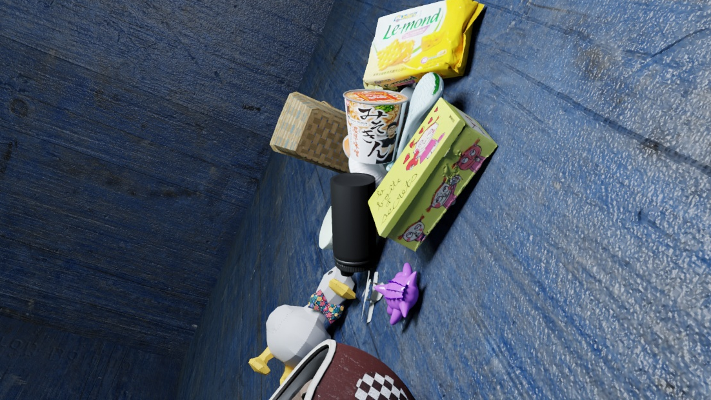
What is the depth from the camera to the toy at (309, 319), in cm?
123.5
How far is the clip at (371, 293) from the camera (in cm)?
110.1
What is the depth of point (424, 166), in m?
0.902
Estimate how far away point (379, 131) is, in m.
1.069
